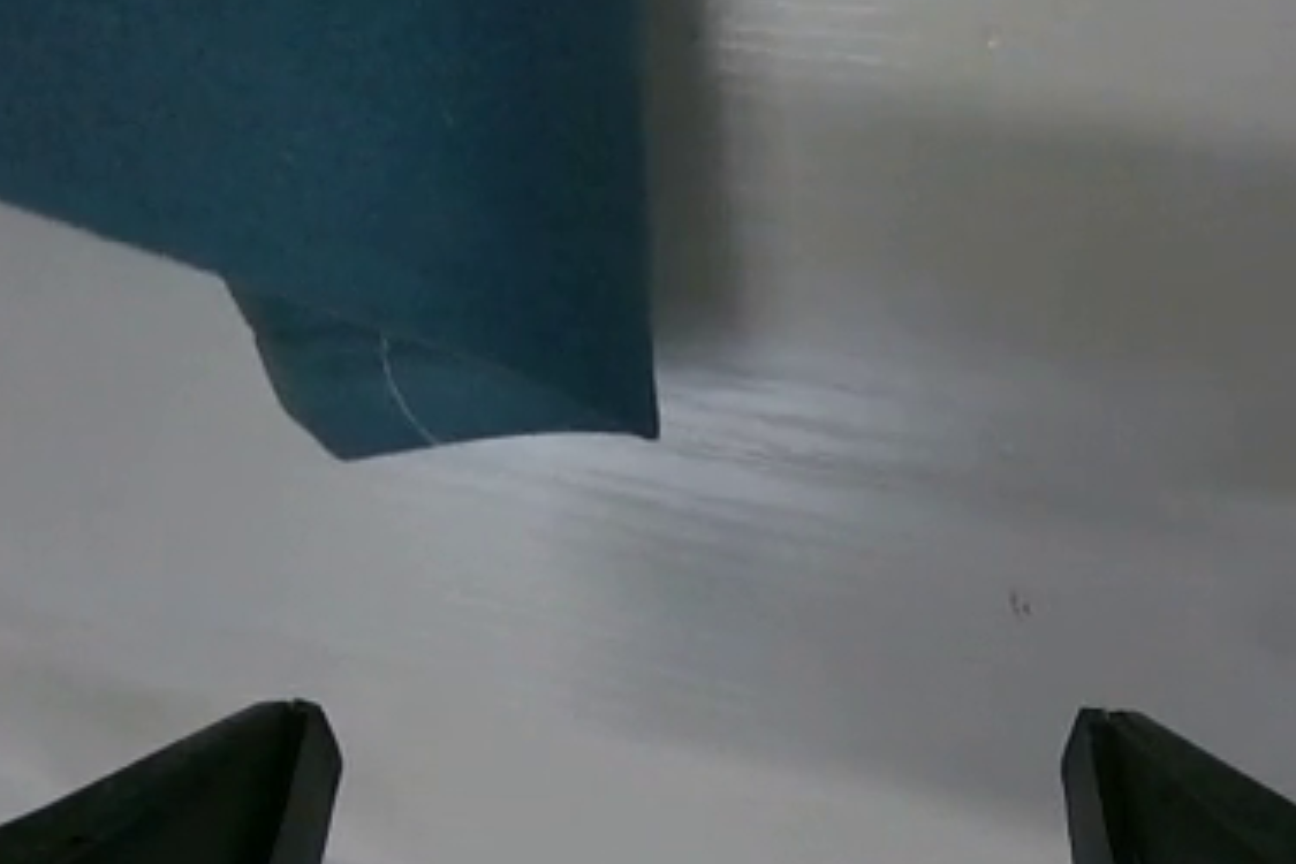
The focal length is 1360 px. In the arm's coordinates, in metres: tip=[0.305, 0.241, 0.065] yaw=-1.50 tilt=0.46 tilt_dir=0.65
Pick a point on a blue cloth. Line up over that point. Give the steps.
Blue cloth: pixel (274, 19)
Where the gripper would land: (797, 545)
Offset right in the image ~ -0.051 m
Offset up in the image ~ 0.071 m
Image right, in the arm's axes = (cos(yaw), sin(yaw)) = (cos(-1.50), sin(-1.50)) = (0.071, -0.997)
Image up, in the arm's axes = (-sin(yaw), cos(yaw)) = (0.997, 0.071)
Move = offset right * image right + offset up * image up = -0.051 * (0.071, -0.997) + 0.071 * (0.997, 0.071) = (0.067, 0.056) m
New position = tip + move = (0.305, 0.241) + (0.067, 0.056) = (0.372, 0.297) m
Distance to move = sqrt(0.067**2 + 0.056**2) = 0.087 m
Lined up before the move (within 0.02 m)? 0.087 >= 0.02, so no
